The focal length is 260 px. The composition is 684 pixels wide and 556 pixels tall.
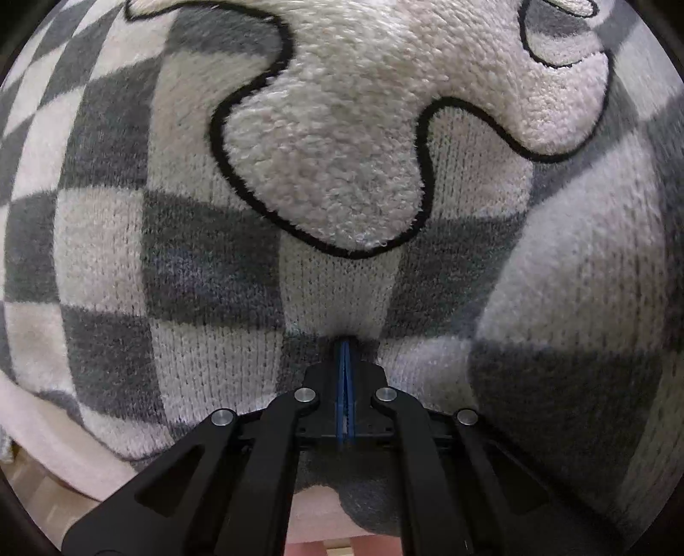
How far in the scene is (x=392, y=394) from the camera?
7.8cm

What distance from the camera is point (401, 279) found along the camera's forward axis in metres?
0.11

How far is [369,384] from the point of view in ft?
0.29

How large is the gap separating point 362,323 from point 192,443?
0.08 m

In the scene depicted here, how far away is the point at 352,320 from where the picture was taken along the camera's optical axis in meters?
0.11

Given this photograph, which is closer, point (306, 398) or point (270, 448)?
point (270, 448)

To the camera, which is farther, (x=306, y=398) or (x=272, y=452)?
(x=306, y=398)

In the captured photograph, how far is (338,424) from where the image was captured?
0.07 metres

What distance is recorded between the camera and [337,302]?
0.11m

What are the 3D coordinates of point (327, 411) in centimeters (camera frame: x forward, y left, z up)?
(7.5, 0.5, -4.3)

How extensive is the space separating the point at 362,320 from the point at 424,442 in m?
0.06

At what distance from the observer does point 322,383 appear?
88 millimetres

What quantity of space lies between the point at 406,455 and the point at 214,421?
5.6cm

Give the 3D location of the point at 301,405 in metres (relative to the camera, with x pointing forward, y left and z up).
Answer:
(0.073, 0.013, -0.040)

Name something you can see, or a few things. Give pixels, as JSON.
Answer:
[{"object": "checkered sweater", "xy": [342, 192]}]

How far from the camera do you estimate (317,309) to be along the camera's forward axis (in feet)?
0.36

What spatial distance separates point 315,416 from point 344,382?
1.9cm
